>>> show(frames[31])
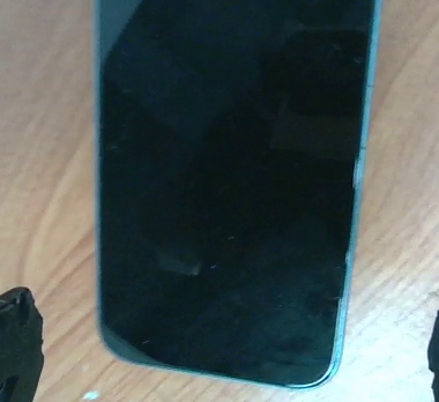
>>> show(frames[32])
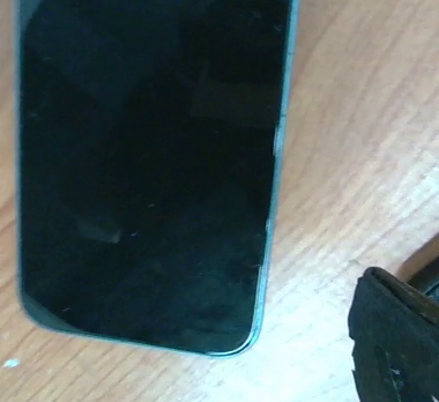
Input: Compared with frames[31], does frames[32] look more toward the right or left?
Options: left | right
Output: right
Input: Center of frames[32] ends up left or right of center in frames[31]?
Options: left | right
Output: right
